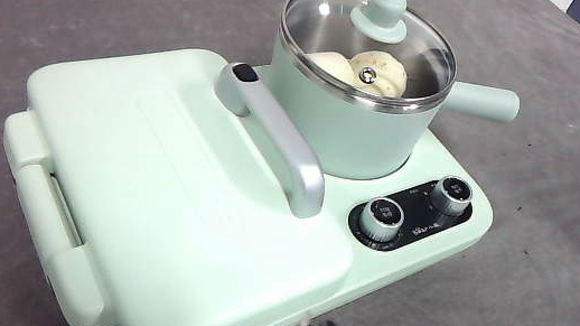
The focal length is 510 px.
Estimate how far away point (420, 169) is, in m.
0.486
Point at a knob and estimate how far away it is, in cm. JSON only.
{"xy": [380, 11], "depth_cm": 40.0}
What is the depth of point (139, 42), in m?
0.573
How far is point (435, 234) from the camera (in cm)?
43.7
